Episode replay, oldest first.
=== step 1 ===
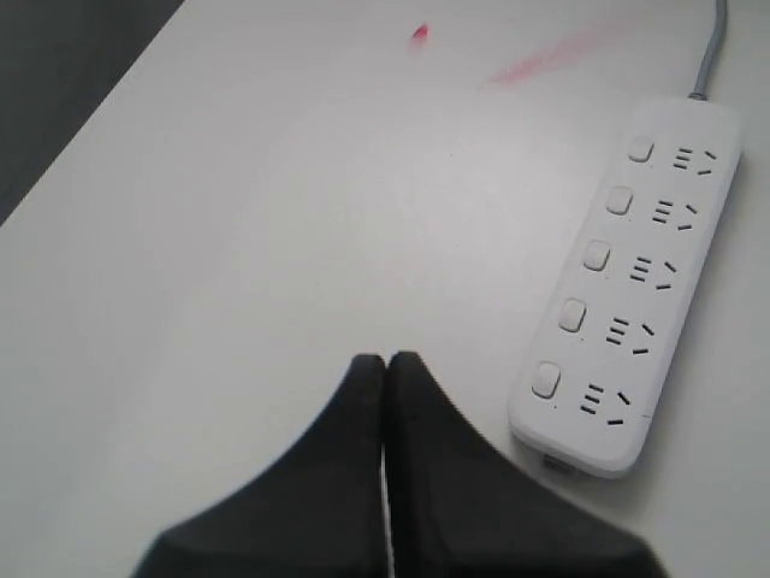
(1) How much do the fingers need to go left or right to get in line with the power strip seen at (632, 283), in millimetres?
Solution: For the power strip seen at (632, 283): 144mm right.
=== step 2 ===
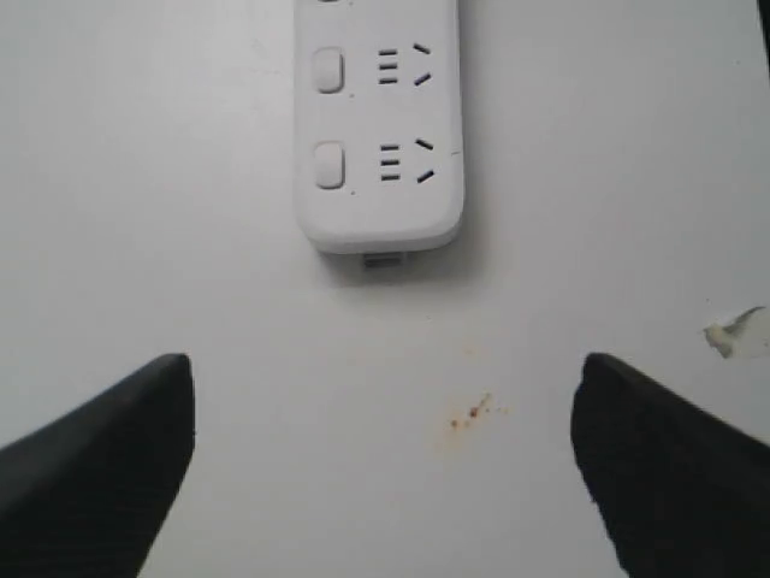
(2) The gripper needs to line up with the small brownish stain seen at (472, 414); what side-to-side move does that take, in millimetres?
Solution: Roughly 36mm right for the small brownish stain seen at (472, 414).
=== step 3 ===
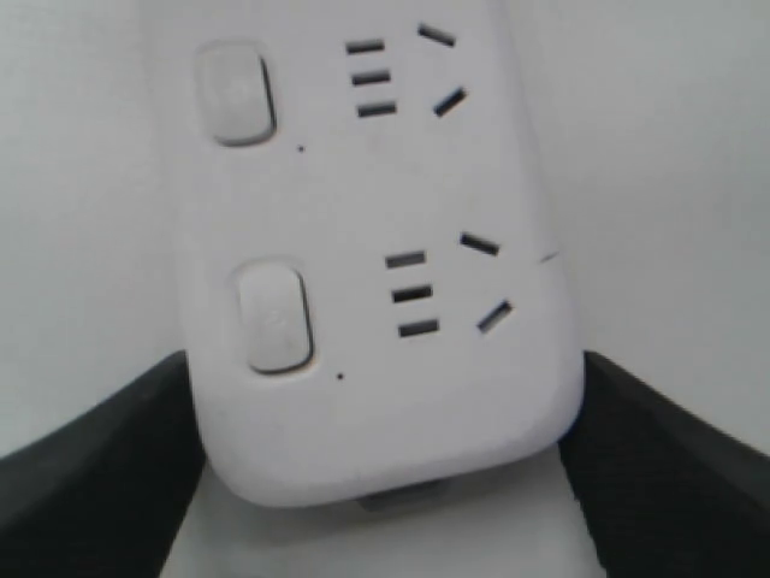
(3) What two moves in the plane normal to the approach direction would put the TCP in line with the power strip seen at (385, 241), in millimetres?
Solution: 1mm left and 38mm up.
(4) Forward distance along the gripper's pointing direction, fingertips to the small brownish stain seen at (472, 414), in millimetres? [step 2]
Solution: 113mm from the fingertips.
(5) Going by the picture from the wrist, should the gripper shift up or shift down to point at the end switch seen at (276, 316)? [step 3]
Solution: Direction: up.
